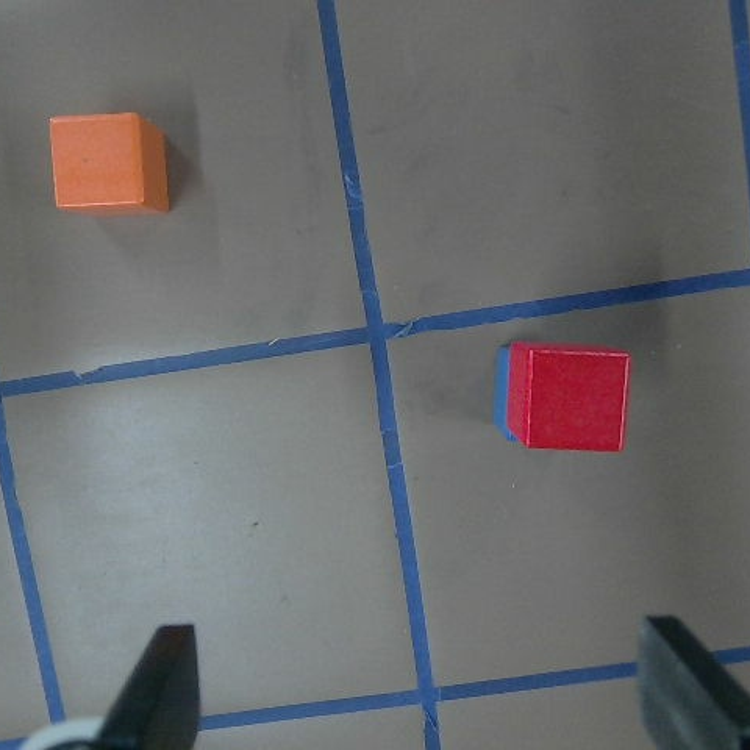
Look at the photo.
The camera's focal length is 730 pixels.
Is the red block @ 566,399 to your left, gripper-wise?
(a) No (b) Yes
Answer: (a) No
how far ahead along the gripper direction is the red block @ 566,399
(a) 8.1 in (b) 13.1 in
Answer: (a) 8.1 in
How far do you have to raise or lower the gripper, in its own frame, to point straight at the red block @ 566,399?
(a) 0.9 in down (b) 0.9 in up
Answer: (b) 0.9 in up
